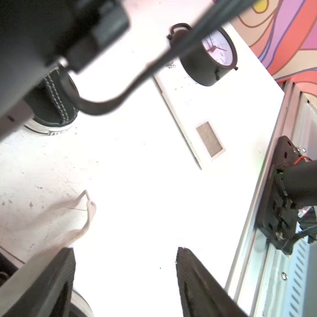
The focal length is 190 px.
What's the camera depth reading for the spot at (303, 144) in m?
0.447 m.
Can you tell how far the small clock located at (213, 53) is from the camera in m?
0.287 m.
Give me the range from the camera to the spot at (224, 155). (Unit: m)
0.272 m.
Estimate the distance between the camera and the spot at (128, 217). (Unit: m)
0.188 m.
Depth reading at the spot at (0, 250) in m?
0.122 m.
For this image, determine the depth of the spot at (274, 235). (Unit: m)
0.297 m.
